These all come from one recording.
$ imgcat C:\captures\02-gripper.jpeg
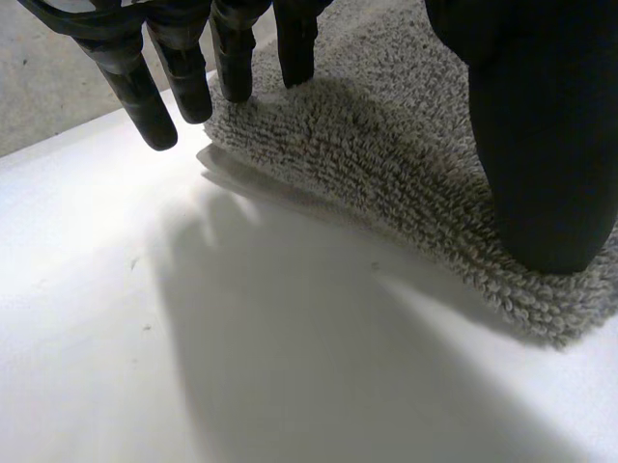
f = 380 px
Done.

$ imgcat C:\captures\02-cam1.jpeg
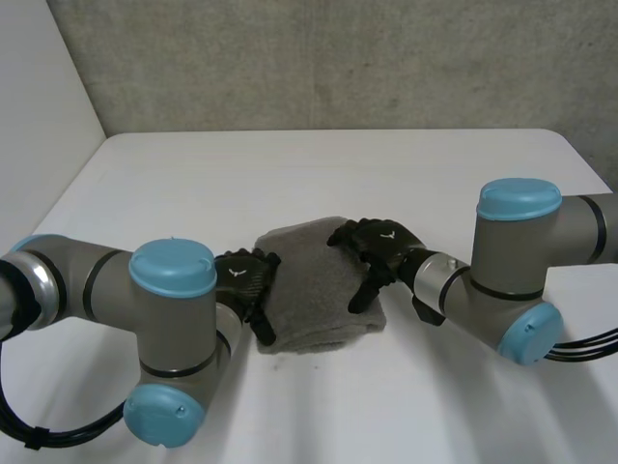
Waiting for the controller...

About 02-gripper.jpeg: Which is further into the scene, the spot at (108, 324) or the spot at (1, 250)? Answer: the spot at (1, 250)
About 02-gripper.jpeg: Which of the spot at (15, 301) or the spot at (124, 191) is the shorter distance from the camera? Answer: the spot at (15, 301)
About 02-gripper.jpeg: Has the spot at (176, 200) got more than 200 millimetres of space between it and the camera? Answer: yes
